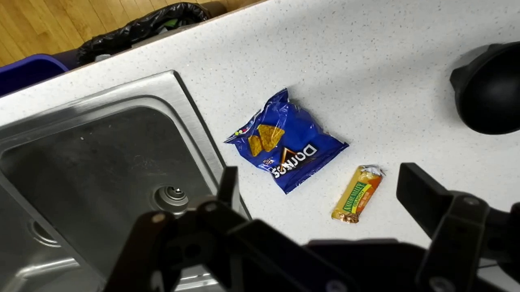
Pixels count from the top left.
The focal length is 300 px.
Width-wise, the yellow Nature Valley Crunchy bar comes in at 4.3 cm.
Between the speckled white countertop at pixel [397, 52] and the black plastic bag, the lens is nearest to the speckled white countertop.
The vector from the yellow Nature Valley Crunchy bar at pixel [357, 194] to the black plastic bag at pixel [137, 32] has a length of 70.8 cm.
Measured from the camera, the yellow Nature Valley Crunchy bar is 50.6 cm away.
